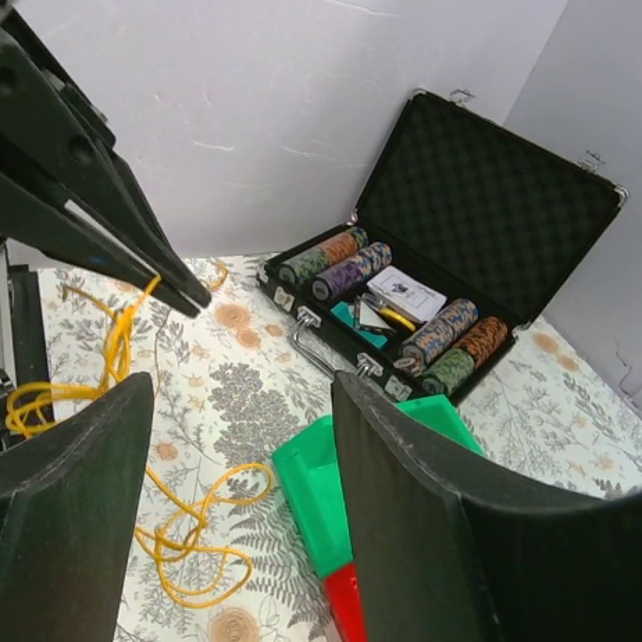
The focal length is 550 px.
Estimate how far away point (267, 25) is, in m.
0.620
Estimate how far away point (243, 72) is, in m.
0.650
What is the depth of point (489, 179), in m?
0.708
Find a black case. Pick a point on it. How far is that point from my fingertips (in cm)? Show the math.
Where the fingertips would meet: pixel (241, 384), depth: about 14.9 cm
Black case: pixel (482, 214), depth: about 72.6 cm
Ahead = object depth - fingertip depth = 72.6 - 14.9 = 57.7 cm
Right of the fingertips: about 31.7 cm
Down from the fingertips: about -15.2 cm
Distance = sqrt(ahead^2 + right^2 + down^2) = sqrt(57.7^2 + 31.7^2 + (-15.2)^2) = 67.6 cm
